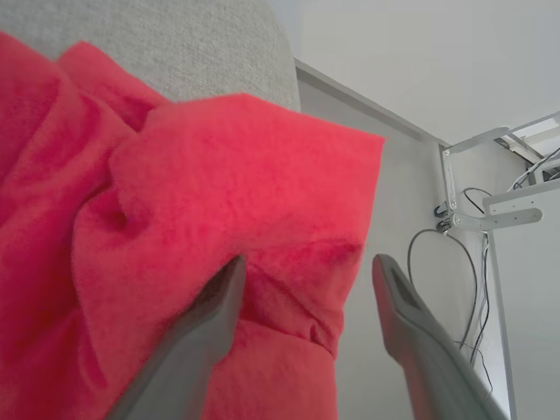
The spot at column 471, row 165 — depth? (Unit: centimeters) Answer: About 105.5 centimeters.
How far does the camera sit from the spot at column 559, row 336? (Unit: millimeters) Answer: About 714 millimeters.
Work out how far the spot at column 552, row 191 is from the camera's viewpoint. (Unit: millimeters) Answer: About 779 millimeters.
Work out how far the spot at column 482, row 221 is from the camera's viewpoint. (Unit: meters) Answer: About 0.905 meters.
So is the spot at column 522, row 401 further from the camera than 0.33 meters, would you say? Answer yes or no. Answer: Yes.
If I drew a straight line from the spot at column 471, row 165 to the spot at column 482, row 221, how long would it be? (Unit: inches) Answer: About 9.7 inches.
